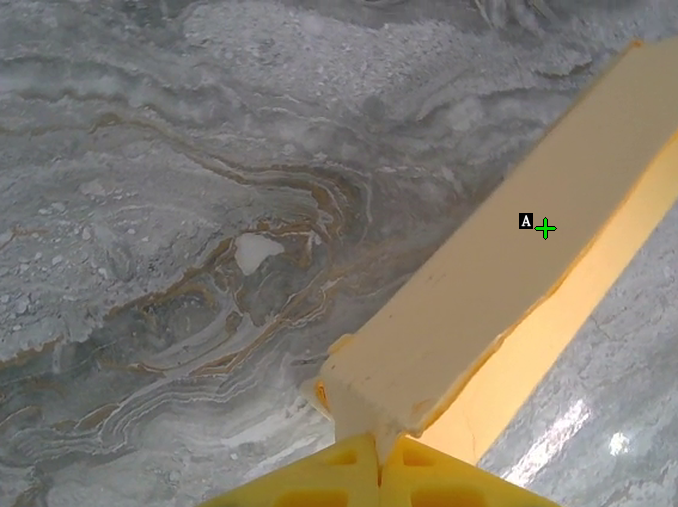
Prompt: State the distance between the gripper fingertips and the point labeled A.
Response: I'd put it at 6.6 centimetres.

